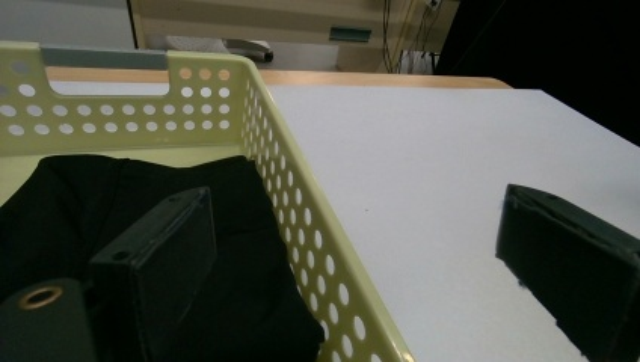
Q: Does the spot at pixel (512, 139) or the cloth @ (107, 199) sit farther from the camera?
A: The spot at pixel (512, 139)
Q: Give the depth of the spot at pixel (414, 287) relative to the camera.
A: 23.1 cm
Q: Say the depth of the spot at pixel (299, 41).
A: 146.4 cm
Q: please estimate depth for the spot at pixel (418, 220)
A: 28.4 cm
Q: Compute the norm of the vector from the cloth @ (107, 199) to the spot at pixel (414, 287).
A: 21.2 cm
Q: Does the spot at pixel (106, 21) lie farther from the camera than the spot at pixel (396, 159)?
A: Yes
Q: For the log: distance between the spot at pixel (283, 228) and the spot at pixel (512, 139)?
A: 38.1 cm
